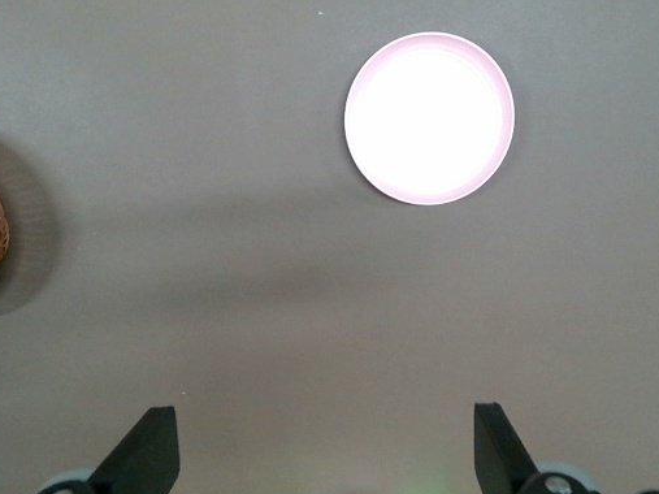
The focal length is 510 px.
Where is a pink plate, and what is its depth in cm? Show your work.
Position in the image: (429, 111)
Edge pixels: (429, 33), (429, 204)
Size in the image = 204 - 33 = 171 px
True size: about 19.6 cm
Distance from the camera = focal length * true size / size in the image = 510 * 19.6 / 171 = 58.5 cm
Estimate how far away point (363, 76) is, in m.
0.57
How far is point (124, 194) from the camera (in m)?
0.63
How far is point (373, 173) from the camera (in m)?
0.60
